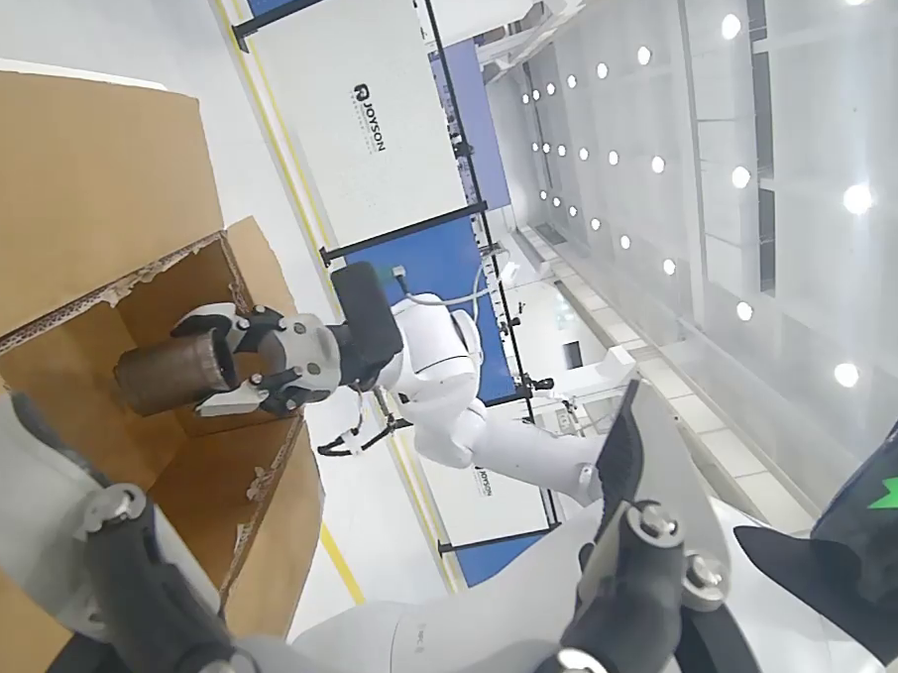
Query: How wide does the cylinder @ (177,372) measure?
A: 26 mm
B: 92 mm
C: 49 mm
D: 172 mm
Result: C
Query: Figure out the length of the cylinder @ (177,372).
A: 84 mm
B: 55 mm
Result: A
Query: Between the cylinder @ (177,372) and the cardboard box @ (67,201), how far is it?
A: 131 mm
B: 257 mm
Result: A
